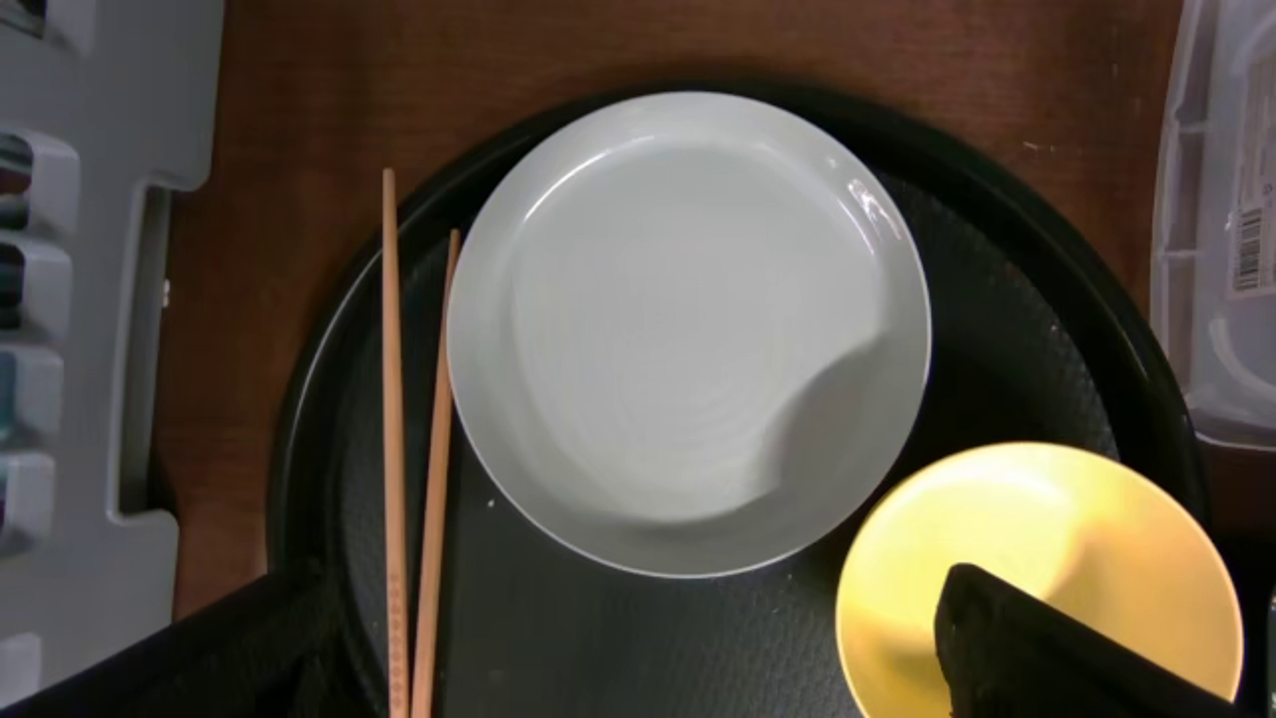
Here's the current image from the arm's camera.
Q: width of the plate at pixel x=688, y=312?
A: 18.5 cm
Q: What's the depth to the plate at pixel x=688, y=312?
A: 26.8 cm
